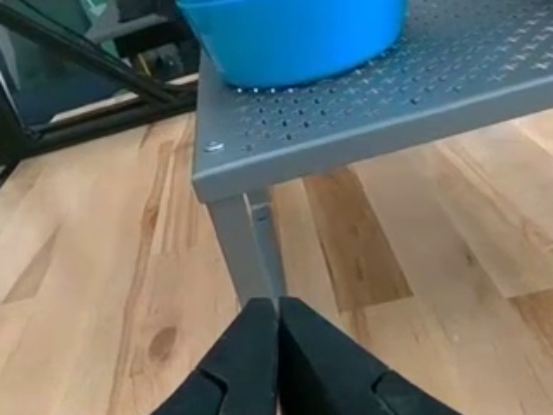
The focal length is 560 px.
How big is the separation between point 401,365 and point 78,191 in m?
0.433

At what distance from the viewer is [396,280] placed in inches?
13.68

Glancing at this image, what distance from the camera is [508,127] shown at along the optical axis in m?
0.485

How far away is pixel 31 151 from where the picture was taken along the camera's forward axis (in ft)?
2.451

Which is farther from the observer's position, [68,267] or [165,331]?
[68,267]

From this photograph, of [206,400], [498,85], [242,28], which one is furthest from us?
[242,28]

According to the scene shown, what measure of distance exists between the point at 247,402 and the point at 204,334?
0.945 ft

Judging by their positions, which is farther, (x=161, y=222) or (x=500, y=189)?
(x=161, y=222)

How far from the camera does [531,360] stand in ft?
0.901

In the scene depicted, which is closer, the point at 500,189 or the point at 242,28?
the point at 242,28

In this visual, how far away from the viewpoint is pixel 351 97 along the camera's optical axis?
24.4 centimetres

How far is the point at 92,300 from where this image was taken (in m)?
0.409

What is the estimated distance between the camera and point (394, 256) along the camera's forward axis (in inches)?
14.51

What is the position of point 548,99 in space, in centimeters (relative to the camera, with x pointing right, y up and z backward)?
(9.8, 3.9, -21.4)

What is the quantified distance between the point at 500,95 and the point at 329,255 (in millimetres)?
195

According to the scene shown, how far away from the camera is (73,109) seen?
859 mm

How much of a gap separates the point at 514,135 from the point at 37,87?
2.241 feet

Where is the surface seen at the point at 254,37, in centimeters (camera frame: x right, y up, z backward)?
(-1.0, 7.7, -25.7)

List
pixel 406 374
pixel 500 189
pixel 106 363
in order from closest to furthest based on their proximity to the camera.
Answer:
pixel 406 374
pixel 106 363
pixel 500 189

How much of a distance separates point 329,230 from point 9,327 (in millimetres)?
250

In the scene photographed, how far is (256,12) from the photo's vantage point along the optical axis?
249mm

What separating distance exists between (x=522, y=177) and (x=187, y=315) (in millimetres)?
254

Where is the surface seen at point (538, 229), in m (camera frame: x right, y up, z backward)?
(0.159, -0.014, -0.360)
